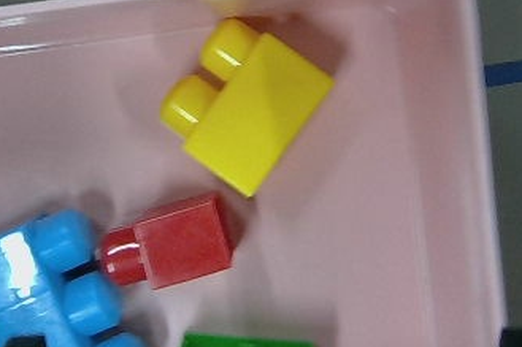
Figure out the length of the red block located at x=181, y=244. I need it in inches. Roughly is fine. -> about 2 inches
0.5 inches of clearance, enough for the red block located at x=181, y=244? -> no
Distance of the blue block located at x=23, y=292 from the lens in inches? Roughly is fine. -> about 13 inches
